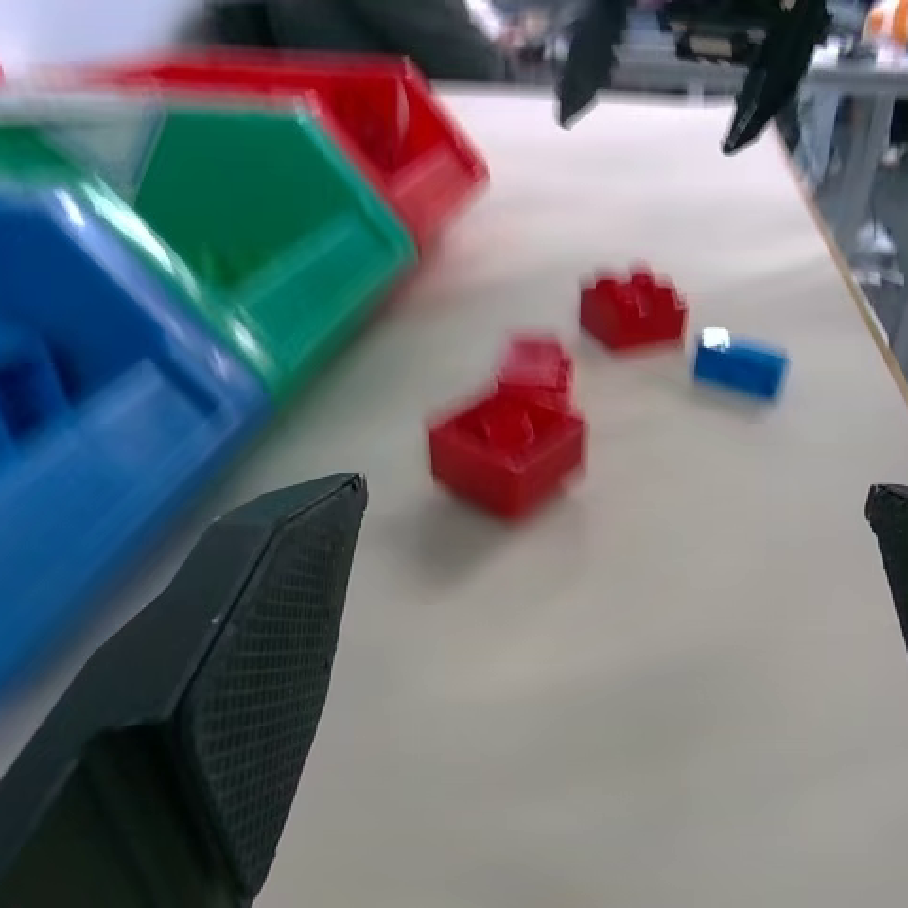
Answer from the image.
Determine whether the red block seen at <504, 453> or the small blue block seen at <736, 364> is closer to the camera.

The red block.

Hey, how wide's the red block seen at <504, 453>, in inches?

Approx. 1.6 inches.

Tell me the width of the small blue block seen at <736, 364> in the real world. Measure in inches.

Approx. 0.7 inches.

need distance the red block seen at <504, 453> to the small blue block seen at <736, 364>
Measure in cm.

Approx. 10.6 centimetres.

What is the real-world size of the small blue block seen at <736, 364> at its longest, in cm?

Approx. 3.3 centimetres.

